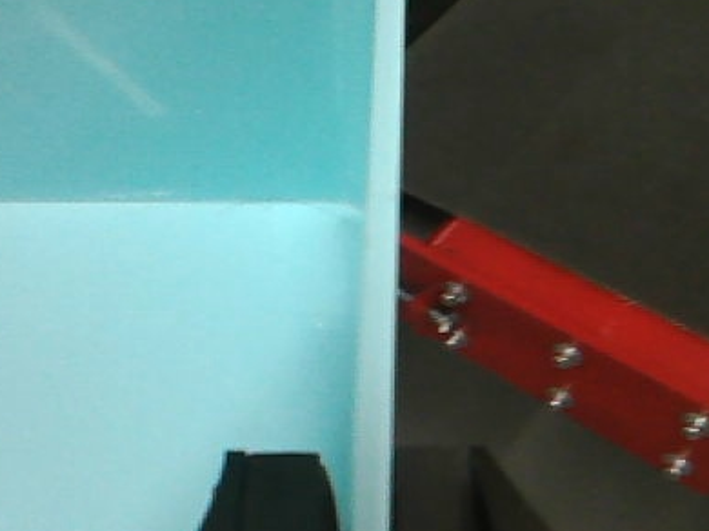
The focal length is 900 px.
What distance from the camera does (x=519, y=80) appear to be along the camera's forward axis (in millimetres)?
636

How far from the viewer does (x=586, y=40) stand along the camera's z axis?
2.152 ft

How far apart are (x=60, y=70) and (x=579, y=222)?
0.411 metres

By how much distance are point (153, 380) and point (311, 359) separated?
38 millimetres

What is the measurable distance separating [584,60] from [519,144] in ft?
0.317

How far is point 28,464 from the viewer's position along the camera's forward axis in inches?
8.12

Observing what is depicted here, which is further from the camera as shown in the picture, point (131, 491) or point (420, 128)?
point (420, 128)

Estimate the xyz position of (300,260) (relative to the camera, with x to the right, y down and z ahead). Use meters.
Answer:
(-0.014, -0.001, 0.234)

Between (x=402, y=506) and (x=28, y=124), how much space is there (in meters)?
0.149

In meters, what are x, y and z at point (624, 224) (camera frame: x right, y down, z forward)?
(0.163, -0.025, 0.546)

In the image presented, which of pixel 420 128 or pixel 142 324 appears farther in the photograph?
pixel 420 128

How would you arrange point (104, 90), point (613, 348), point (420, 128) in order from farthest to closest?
1. point (420, 128)
2. point (613, 348)
3. point (104, 90)

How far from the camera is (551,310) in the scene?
20.16 inches

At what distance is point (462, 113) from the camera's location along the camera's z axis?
0.619 metres

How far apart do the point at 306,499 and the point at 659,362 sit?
42.4cm

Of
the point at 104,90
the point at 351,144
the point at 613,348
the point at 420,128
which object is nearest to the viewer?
the point at 104,90

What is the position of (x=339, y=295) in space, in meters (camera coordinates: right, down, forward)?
(-0.004, 0.008, 0.229)

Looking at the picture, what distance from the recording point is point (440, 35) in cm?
67.9

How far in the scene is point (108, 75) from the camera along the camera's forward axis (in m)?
0.194

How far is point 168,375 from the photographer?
215 mm

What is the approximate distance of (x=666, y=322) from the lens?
501 mm

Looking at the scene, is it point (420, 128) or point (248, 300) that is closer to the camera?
point (248, 300)

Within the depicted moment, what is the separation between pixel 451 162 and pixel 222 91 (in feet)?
1.327
